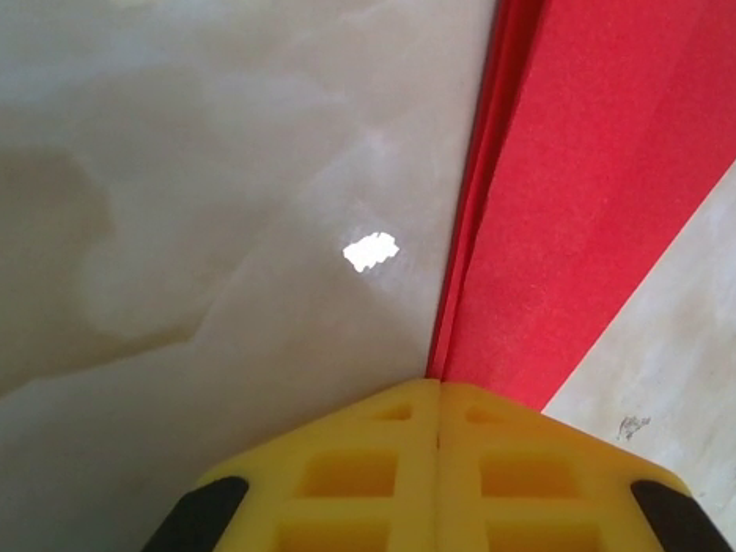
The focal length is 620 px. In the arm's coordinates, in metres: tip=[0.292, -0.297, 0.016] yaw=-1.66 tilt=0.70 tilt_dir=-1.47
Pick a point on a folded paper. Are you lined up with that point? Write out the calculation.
Folded paper: pixel (650, 73)
Where the gripper would land, going straight down: (430, 405)
Offset right in the image ≈ 0.047 m
Offset up in the image ≈ 0.047 m
Image right, in the arm's axes = (cos(yaw), sin(yaw)) = (cos(-1.66), sin(-1.66)) = (-0.089, -0.996)
Image up, in the arm's axes = (-sin(yaw), cos(yaw)) = (0.996, -0.089)
Move = offset right * image right + offset up * image up = 0.047 * (-0.089, -0.996) + 0.047 * (0.996, -0.089) = (0.043, -0.051) m
Target = tip + move = (0.292, -0.297) + (0.043, -0.051) = (0.335, -0.348) m
Distance to move = sqrt(0.043^2 + (-0.051)^2) = 0.067 m
Lined up (within 0.02 m)? 0.067 >= 0.02, so no
